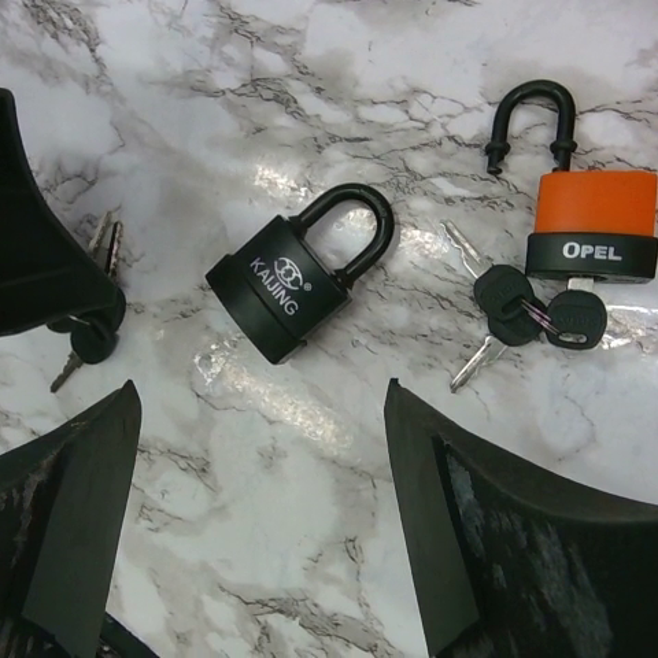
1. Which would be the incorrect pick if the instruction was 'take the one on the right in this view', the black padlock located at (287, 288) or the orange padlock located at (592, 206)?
the black padlock
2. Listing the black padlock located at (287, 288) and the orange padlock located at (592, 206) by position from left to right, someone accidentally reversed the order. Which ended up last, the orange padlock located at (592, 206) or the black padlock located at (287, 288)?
the black padlock
